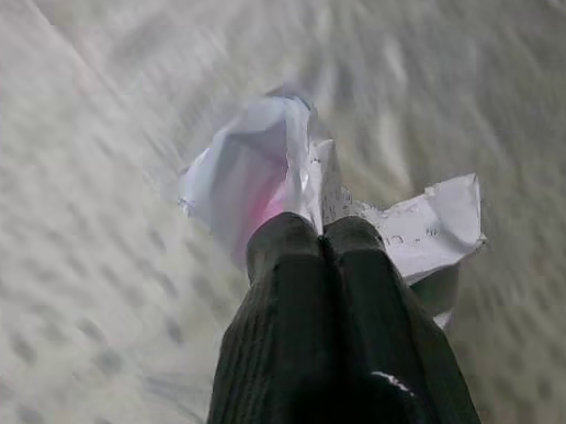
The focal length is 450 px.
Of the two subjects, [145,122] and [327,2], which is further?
[327,2]

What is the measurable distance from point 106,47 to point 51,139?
10.9cm

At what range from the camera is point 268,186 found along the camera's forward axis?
136 millimetres

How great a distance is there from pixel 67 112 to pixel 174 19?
0.150 m

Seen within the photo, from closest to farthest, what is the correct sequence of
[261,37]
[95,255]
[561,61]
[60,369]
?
[60,369] → [95,255] → [261,37] → [561,61]

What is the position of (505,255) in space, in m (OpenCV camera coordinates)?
(0.116, 0.023, 0.230)

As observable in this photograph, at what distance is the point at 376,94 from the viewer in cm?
32.8

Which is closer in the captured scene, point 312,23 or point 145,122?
point 145,122

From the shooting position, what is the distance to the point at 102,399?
5.89 inches

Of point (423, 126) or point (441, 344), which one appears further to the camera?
point (423, 126)

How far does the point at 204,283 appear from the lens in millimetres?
189

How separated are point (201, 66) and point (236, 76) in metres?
0.026

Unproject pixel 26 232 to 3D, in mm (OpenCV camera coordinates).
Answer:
(-111, 9, 193)

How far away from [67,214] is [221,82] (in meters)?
0.145

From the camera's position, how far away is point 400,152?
0.281 m

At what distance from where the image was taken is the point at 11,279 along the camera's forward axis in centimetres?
17.6

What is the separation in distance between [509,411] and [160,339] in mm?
137

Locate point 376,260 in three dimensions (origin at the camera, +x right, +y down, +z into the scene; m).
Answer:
(0.015, 0.008, 0.071)

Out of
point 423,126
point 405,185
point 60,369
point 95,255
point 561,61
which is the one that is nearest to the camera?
point 60,369

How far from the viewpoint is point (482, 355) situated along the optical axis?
18.4cm

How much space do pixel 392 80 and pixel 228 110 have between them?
0.141 m

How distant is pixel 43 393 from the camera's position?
5.83 inches

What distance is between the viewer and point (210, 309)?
0.591 ft
